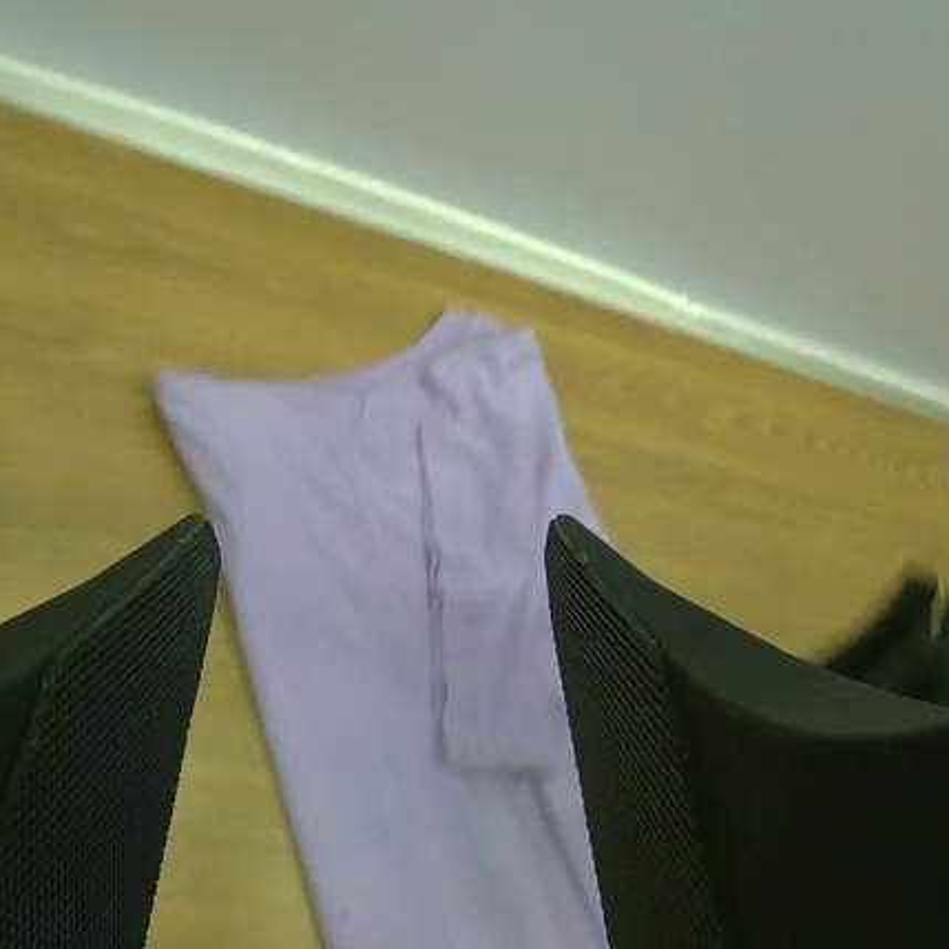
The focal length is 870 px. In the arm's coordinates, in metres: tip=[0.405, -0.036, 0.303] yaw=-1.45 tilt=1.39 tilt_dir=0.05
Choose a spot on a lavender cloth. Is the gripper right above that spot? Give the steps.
Lavender cloth: pixel (386, 496)
Spot straight below the gripper: (165, 764)
Error right in the picture ≈ 0.102 m
Error up in the picture ≈ 0.148 m
Picture right, in the arm's axes = (cos(yaw), sin(yaw)) = (cos(-1.45), sin(-1.45)) = (0.121, -0.993)
Picture up, in the arm's axes = (-sin(yaw), cos(yaw)) = (0.993, 0.121)
Move = error right × picture right + error up × picture up = 0.102 × (0.121, -0.993) + 0.148 × (0.993, 0.121) = (0.159, -0.083) m
Goal = tip + move = (0.405, -0.036) + (0.159, -0.083) = (0.564, -0.119) m
Length of the move = √(0.159² + (-0.083)²) = 0.179 m
Lined up (within 0.02 m)? 0.179 ≥ 0.02, so no
